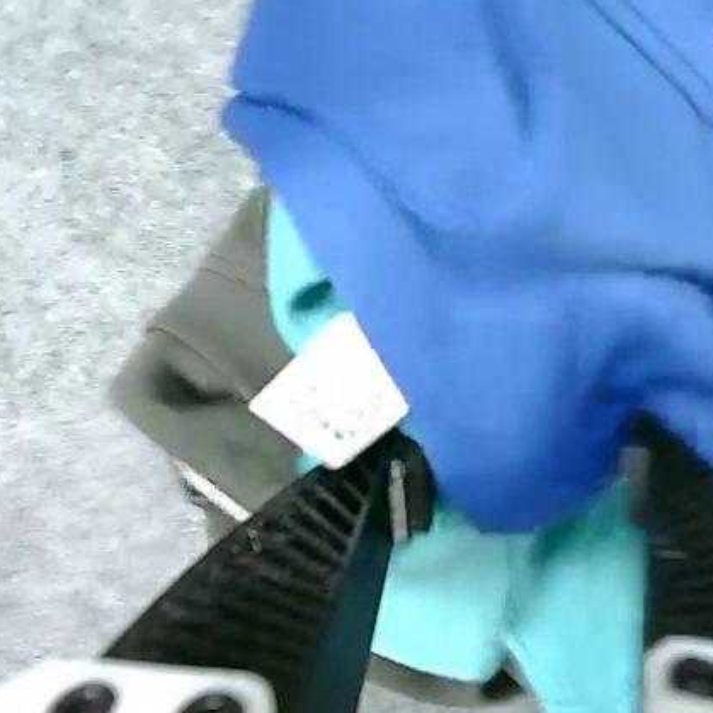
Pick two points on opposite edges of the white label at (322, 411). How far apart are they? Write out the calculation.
Physical span ≈ 1.8 cm
Endpoints: (293, 441), (376, 358)
Span in pixels = √((376 − 293)² + (441 − 358)²) = 117 px
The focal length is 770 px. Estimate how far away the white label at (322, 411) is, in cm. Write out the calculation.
Distance from the camera = focal length × physical span ÷ span in pixels = 770 × 1.8 ÷ 117 = 11.8 cm
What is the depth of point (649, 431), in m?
0.125
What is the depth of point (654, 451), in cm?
11.9
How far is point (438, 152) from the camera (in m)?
0.120
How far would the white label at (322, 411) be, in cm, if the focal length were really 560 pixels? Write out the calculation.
Distance from the camera = focal length × physical span ÷ span in pixels = 560 × 1.8 ÷ 117 = 8.6 cm
